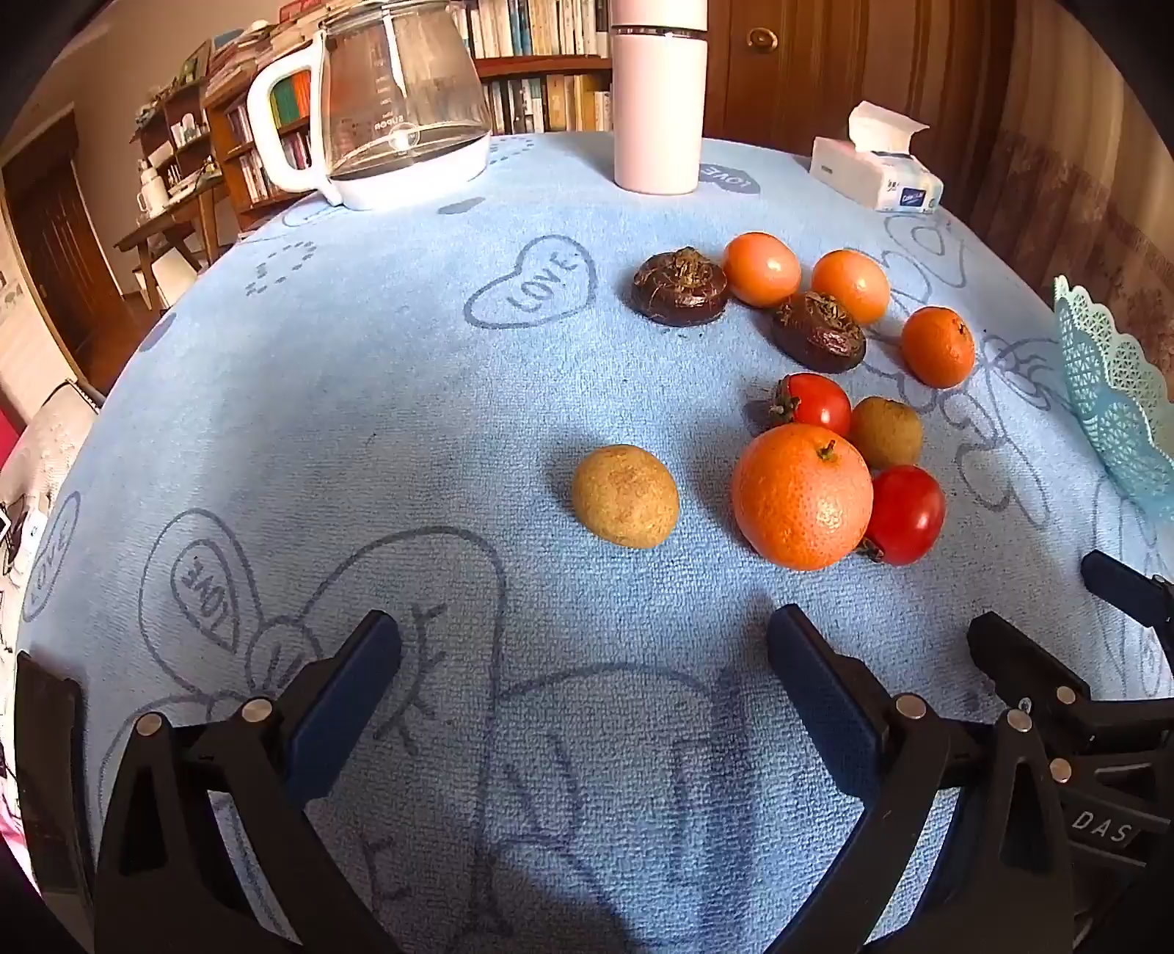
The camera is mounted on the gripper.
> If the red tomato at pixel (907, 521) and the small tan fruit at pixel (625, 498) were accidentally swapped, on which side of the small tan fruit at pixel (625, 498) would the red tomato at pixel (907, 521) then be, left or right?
left
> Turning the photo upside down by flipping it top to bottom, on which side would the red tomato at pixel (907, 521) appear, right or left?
right
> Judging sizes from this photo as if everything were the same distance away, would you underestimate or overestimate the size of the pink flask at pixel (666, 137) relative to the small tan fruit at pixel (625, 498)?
underestimate
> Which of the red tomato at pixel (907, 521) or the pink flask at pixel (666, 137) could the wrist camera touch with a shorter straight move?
the red tomato
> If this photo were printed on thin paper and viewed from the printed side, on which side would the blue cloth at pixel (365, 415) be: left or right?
left
